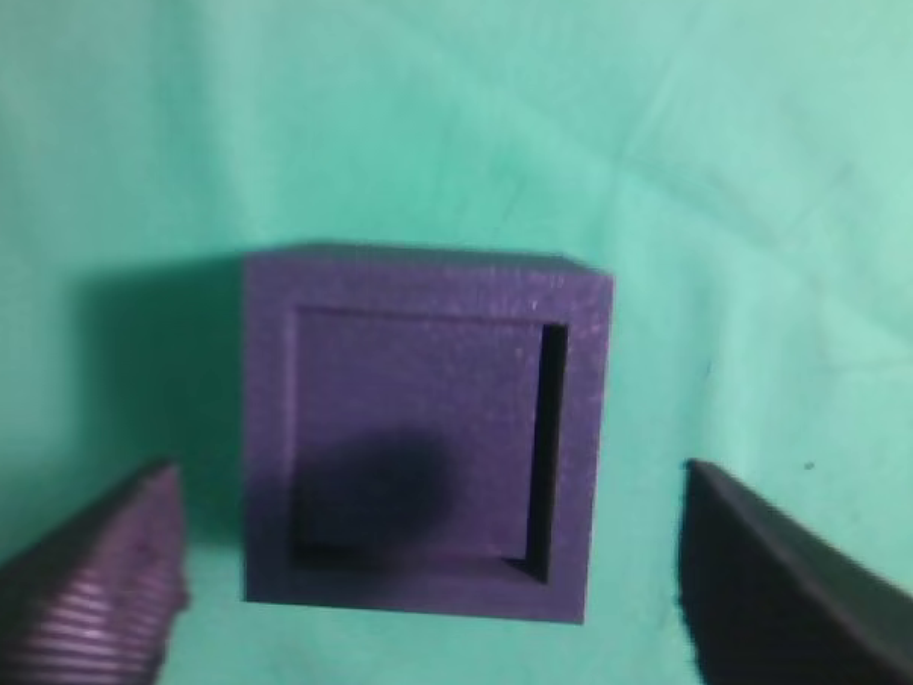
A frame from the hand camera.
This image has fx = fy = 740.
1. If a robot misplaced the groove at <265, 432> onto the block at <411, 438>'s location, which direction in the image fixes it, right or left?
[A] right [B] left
B
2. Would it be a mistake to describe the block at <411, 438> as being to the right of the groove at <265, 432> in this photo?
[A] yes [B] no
B
